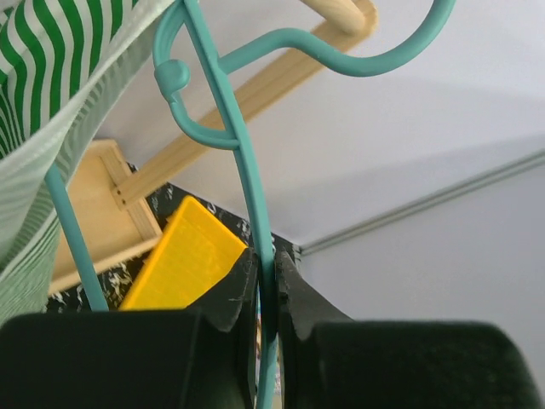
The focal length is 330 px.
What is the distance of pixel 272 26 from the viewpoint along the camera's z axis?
51.0 cm

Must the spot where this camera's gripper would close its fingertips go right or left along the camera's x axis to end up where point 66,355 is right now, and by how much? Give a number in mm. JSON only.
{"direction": "left", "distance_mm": 18}

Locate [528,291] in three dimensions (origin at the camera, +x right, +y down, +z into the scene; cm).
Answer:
(60.6, 20.1, 78.1)

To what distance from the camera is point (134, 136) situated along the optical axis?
69.3cm

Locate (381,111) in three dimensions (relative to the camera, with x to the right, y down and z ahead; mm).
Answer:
(224, -201, 689)

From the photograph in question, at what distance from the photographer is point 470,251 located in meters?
0.889

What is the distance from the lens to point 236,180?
85.2cm

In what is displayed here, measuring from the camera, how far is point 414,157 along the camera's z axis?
32.59 inches

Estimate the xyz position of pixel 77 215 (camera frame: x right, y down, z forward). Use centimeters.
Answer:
(-36.5, 1.4, 61.0)

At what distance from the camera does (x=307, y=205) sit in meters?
0.992

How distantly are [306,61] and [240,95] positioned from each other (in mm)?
112

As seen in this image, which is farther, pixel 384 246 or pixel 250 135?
pixel 384 246

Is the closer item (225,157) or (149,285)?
(149,285)

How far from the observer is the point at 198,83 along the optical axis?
59.1 centimetres

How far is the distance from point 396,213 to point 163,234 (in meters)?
0.713

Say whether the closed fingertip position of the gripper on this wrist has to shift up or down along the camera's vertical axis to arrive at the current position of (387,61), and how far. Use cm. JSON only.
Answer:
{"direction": "up", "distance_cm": 7.0}

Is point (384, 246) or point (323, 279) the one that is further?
point (323, 279)

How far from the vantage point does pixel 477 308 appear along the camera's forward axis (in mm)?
832

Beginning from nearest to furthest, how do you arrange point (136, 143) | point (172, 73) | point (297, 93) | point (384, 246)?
1. point (172, 73)
2. point (297, 93)
3. point (136, 143)
4. point (384, 246)

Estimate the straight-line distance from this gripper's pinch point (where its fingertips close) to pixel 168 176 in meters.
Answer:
0.497

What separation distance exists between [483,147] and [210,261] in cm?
73.5

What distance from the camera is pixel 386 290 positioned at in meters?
0.996

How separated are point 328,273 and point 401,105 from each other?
0.642 meters

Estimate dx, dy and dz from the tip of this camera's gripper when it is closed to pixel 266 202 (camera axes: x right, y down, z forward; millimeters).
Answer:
(-18, -34, 805)

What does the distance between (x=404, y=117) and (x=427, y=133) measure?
0.303 ft

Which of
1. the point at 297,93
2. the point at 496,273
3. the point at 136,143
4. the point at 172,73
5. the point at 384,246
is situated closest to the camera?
the point at 172,73

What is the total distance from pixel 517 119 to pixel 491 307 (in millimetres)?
452
